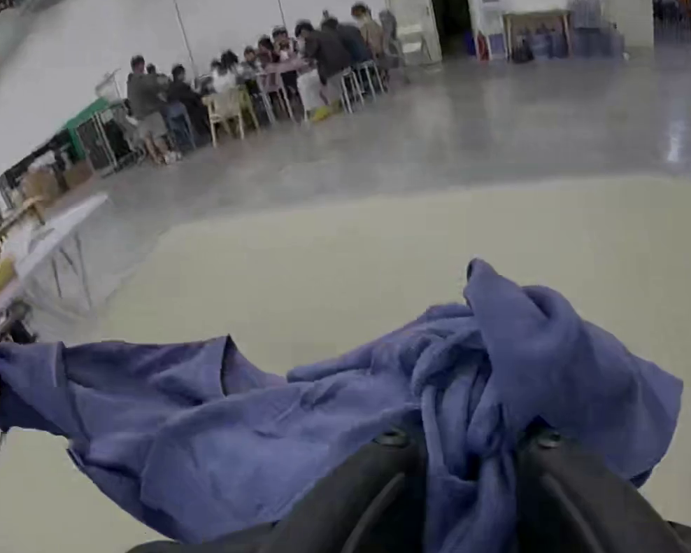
**Question:** Of the two, point x=149, y=102 and point x=470, y=129, which one is farther back? Format: JSON
**Answer:** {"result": "point x=149, y=102"}

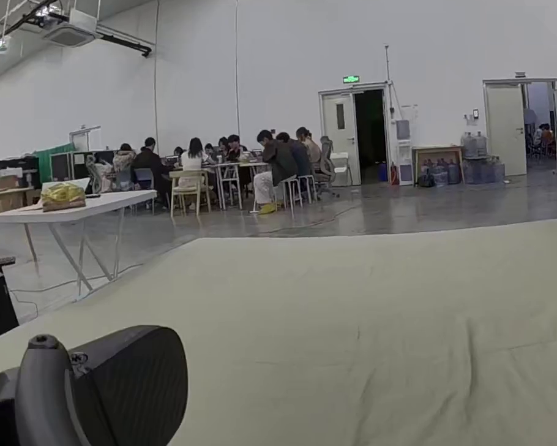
**Question:** Of the two, point x=109, y=15 and point x=466, y=164, which one is farther back? Format: JSON
**Answer:** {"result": "point x=109, y=15"}

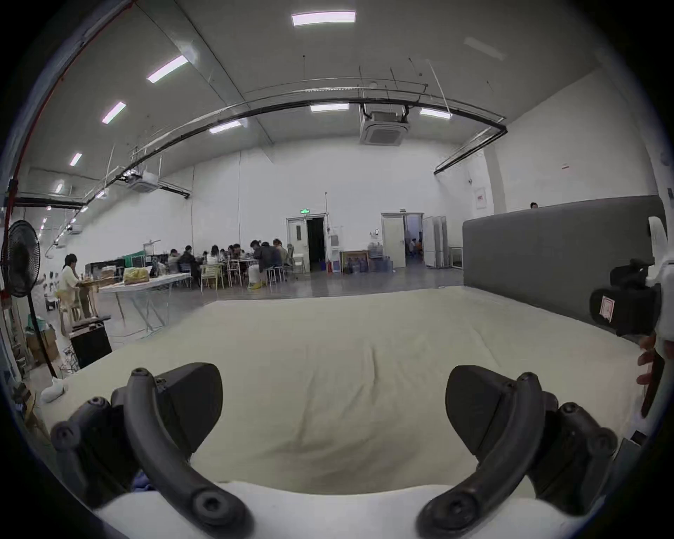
**Question:** Of the two, point x=288, y=190 and point x=348, y=312, which one is farther back? Format: JSON
**Answer:** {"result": "point x=288, y=190"}

